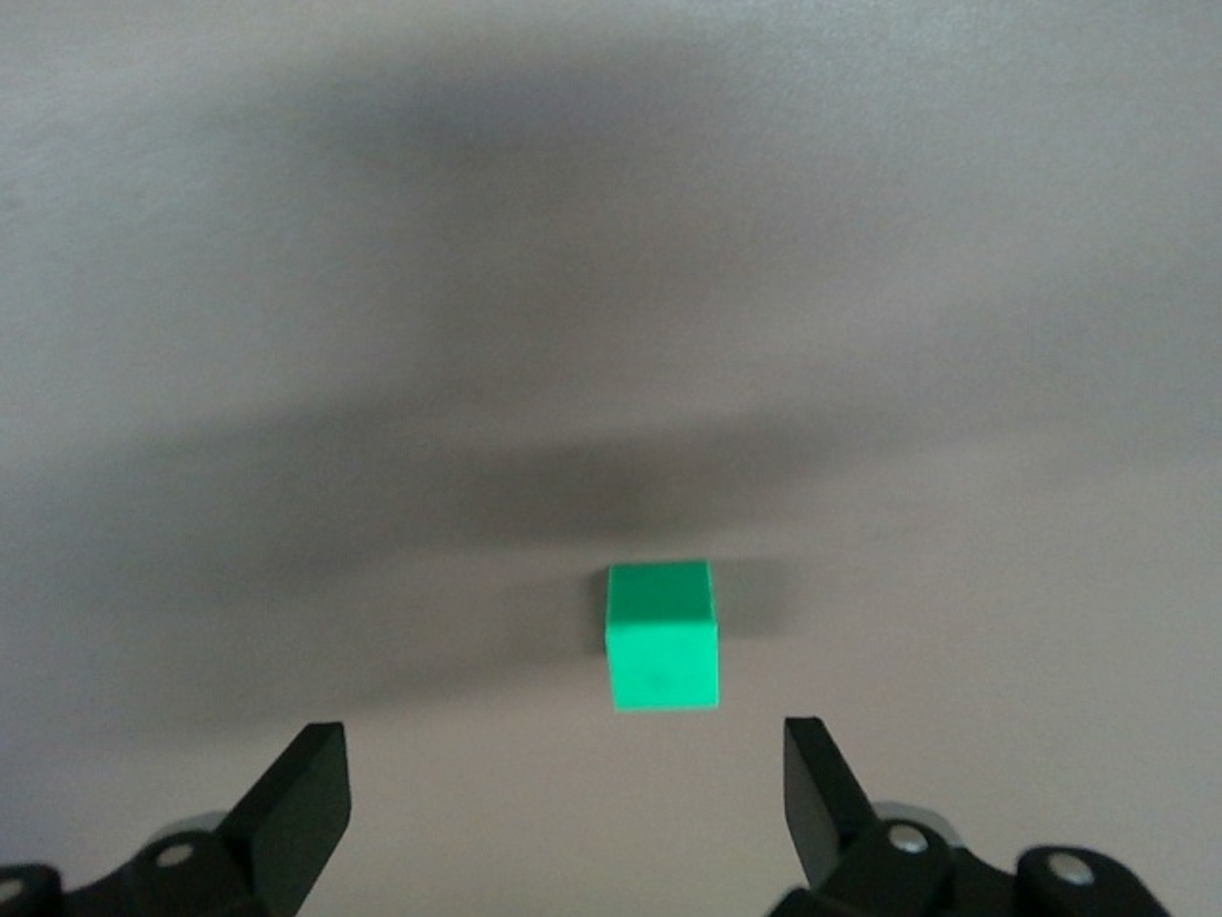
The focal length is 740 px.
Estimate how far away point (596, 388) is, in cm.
22.7
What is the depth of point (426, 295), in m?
0.21
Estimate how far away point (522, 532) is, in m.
0.25
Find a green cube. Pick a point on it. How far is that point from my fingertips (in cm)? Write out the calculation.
Where the fingertips would meet: at (567, 730), depth ≈ 16.4 cm
Green cube: at (659, 602), depth ≈ 24.0 cm
Forward = object depth - fingertip depth = 24.0 - 16.4 = 7.6 cm
Right of the fingertips ≈ 2.5 cm
Down from the fingertips ≈ -1.4 cm
Distance = √(forward² + right² + down²) = √(7.6² + 2.5² + (-1.4)²) = 8.1 cm
